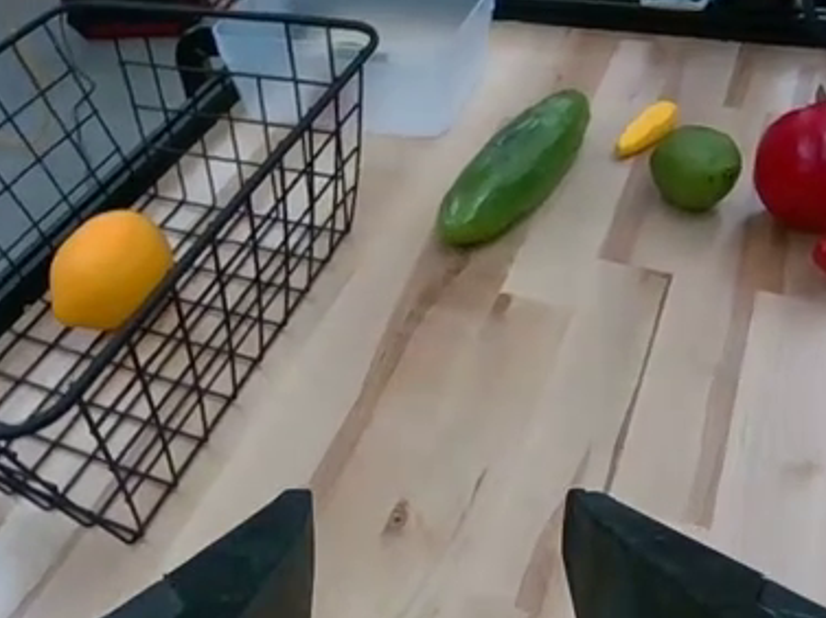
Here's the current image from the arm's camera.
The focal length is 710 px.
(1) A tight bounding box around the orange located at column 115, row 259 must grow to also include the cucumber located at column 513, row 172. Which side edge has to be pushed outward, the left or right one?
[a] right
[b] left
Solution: [a] right
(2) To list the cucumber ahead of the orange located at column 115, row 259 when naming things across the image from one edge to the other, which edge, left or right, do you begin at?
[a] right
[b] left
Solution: [a] right
